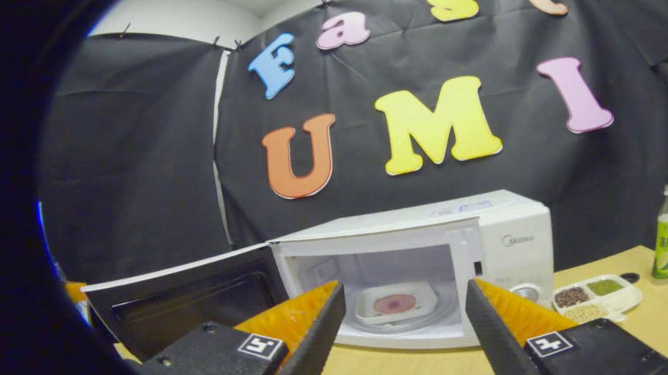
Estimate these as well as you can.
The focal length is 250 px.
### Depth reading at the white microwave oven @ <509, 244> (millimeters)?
211mm

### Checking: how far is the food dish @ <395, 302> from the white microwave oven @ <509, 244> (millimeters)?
311mm

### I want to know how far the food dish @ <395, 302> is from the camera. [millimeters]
442mm

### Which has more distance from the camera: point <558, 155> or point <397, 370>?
Point <558, 155>

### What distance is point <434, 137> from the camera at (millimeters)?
683mm

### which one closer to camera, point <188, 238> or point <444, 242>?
Point <444, 242>

